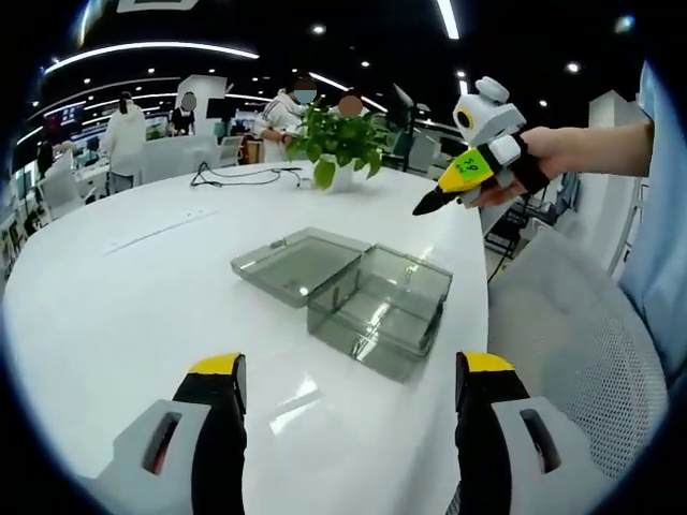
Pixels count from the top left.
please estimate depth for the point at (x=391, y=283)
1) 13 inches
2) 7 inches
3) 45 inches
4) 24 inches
1
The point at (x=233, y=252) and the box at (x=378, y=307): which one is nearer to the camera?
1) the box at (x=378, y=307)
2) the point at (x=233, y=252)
1
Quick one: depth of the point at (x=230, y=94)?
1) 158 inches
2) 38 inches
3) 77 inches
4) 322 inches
1
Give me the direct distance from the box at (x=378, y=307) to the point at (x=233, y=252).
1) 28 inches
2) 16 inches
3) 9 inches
3
